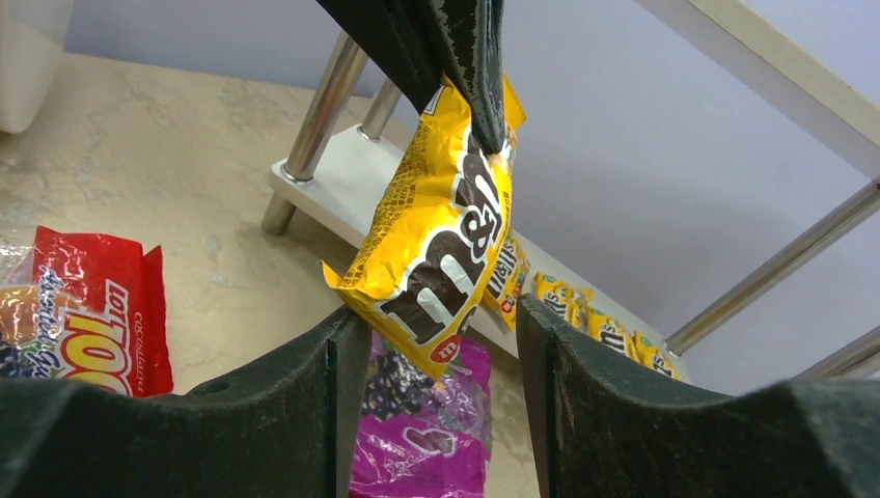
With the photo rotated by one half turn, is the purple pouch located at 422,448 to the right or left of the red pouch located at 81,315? left
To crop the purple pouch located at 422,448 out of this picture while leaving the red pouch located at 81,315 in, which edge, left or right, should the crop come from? right
